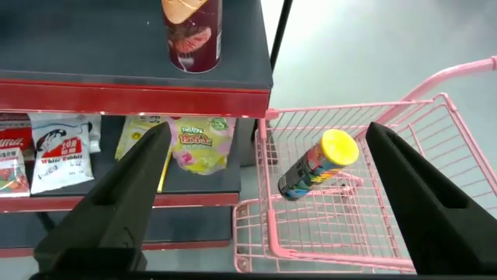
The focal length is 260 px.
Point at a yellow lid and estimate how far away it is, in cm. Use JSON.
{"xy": [338, 145], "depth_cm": 44.1}
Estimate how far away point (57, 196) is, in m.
0.62
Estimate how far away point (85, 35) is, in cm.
33.4
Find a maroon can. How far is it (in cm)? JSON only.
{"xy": [194, 15], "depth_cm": 24.8}
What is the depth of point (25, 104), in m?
0.30
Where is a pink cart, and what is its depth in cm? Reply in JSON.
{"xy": [330, 232], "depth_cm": 113.5}
